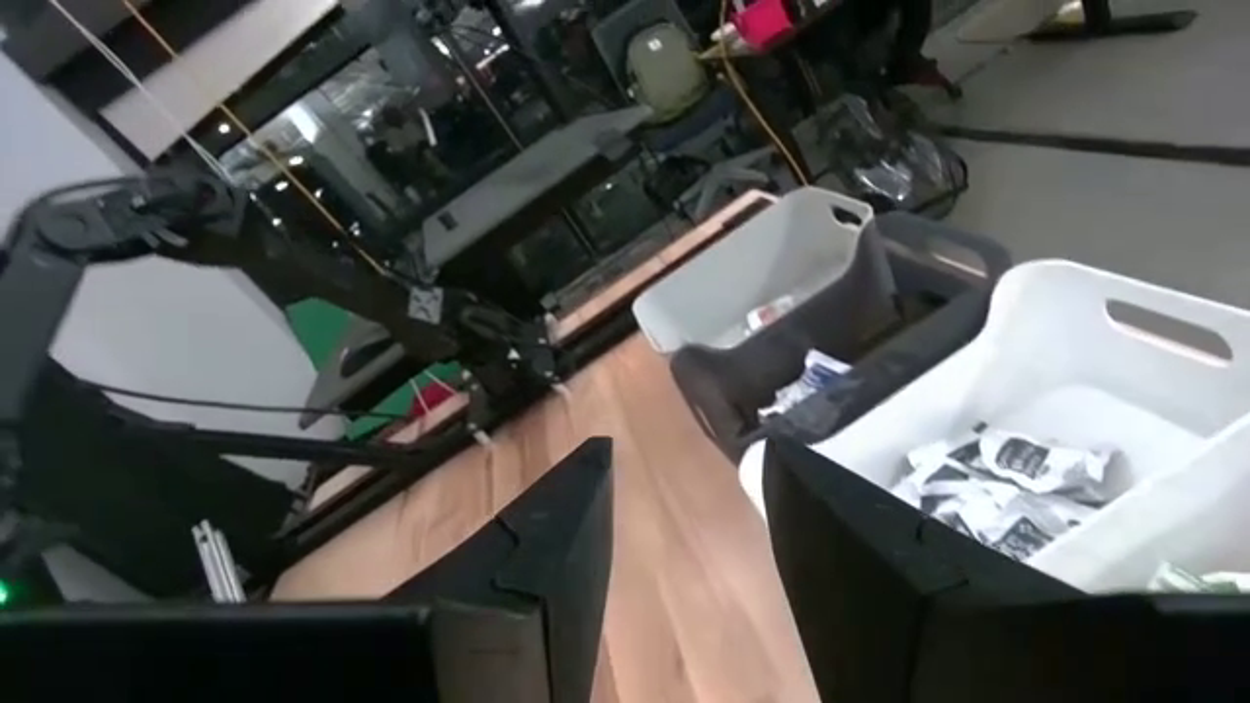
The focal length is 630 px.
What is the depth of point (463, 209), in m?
1.251
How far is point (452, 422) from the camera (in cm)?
78.1
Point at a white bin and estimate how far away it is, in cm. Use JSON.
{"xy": [788, 252], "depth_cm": 59.4}
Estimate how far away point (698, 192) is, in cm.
364.4
